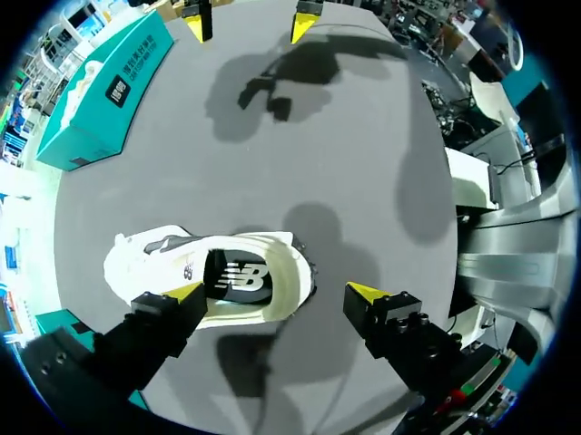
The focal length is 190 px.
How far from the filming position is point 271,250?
0.478ft

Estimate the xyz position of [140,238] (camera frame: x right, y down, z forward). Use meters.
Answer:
(-0.187, 0.029, 0.199)

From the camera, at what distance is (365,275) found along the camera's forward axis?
9.00 inches

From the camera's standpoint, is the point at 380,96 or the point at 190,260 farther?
the point at 380,96

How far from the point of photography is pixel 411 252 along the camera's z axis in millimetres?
230

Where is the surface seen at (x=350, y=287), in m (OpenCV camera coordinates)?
(0.036, 0.038, 0.094)

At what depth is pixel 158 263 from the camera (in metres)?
0.152

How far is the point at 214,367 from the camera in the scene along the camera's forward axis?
213 mm

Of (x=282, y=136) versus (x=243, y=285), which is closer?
(x=243, y=285)

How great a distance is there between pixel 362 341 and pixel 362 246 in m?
0.141

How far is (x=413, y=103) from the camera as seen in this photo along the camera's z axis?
0.849ft

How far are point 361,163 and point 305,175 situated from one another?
83 millimetres

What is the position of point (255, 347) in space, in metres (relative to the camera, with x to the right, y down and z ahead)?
(-0.039, 0.180, 0.219)

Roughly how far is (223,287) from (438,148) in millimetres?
405

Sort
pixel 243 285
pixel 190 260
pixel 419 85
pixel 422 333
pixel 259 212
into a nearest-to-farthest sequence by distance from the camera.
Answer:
pixel 422 333 < pixel 190 260 < pixel 243 285 < pixel 259 212 < pixel 419 85

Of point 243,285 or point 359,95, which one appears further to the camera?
point 359,95

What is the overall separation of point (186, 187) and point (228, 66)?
0.248m

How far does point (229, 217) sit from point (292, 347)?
0.196 metres

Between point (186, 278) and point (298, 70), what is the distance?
0.354 meters

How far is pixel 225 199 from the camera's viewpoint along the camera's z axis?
0.242 m

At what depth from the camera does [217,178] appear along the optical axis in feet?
0.806

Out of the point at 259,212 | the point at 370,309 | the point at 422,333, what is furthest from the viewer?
the point at 259,212

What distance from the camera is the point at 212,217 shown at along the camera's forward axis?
24.0cm
